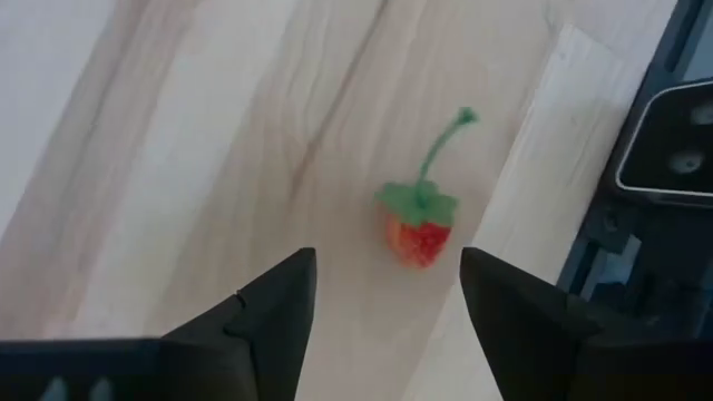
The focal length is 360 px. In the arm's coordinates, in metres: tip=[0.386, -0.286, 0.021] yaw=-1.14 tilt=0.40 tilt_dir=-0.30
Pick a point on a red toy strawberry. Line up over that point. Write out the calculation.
Red toy strawberry: pixel (419, 207)
Where the gripper would land: (372, 254)
Offset right in the picture: about 0.016 m
Offset up in the picture: about 0.017 m
Picture right, in the arm's axes = (cos(yaw), sin(yaw)) = (cos(-1.14), sin(-1.14)) = (0.418, -0.909)
Picture up, in the arm's axes = (-sin(yaw), cos(yaw)) = (0.909, 0.418)
Move = offset right * picture right + offset up * picture up = 0.016 * (0.418, -0.909) + 0.017 * (0.909, 0.418) = (0.022, -0.007) m
Goal = tip + move = (0.386, -0.286) + (0.022, -0.007) = (0.408, -0.293) m
Length of the move = sqrt(0.022^2 + (-0.007)^2) = 0.023 m
Lined up before the move (within 0.02 m)? 0.023 >= 0.02, so no
